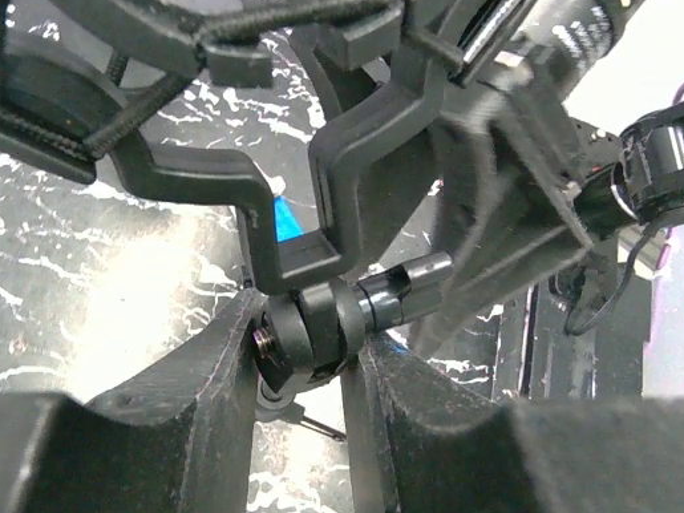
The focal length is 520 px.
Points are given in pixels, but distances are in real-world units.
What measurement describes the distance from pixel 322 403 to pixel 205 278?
0.13 meters

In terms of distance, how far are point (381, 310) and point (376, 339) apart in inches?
0.41

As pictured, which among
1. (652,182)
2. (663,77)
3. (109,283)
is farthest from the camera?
(663,77)

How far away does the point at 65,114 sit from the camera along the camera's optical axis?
6.4cm

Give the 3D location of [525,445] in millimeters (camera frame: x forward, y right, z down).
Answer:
(35, 12, 12)

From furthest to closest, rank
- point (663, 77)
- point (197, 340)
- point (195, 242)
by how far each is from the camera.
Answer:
point (663, 77), point (195, 242), point (197, 340)

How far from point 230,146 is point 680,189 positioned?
0.35 meters

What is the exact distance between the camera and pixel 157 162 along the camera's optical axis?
7.7 centimetres

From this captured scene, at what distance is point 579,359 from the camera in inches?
19.40

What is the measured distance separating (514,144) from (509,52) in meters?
0.02

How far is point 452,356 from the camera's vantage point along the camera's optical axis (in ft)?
1.48

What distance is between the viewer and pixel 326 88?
7.78 inches

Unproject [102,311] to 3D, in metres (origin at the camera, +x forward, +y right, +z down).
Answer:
(0.364, -0.172, 0.040)

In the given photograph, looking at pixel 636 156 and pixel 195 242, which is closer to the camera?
pixel 195 242

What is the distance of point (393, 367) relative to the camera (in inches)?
3.64

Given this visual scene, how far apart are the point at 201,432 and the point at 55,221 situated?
0.36 metres

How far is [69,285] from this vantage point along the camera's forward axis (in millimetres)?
361

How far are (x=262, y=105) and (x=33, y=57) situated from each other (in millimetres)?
407

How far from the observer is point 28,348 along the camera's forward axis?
0.34m

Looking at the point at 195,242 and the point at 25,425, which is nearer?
the point at 25,425

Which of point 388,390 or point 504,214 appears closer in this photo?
point 388,390

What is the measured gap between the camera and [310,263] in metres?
0.11

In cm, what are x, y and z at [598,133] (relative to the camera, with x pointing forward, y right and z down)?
(55.9, 26.9, -13.0)
